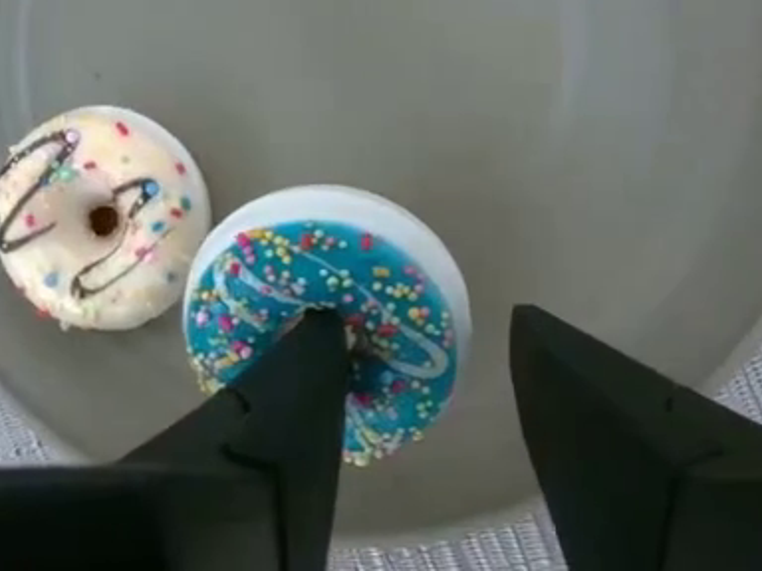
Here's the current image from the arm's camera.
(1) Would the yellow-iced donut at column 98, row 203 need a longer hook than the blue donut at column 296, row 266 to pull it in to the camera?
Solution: yes
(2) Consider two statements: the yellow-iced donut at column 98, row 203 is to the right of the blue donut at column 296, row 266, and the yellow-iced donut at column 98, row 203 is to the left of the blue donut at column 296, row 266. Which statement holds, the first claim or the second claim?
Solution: the second claim
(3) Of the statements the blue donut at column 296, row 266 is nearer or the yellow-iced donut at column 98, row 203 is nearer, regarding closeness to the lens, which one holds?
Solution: the blue donut is nearer
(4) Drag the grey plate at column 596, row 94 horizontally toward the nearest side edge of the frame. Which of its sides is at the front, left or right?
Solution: right
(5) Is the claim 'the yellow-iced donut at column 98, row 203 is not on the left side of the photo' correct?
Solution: no
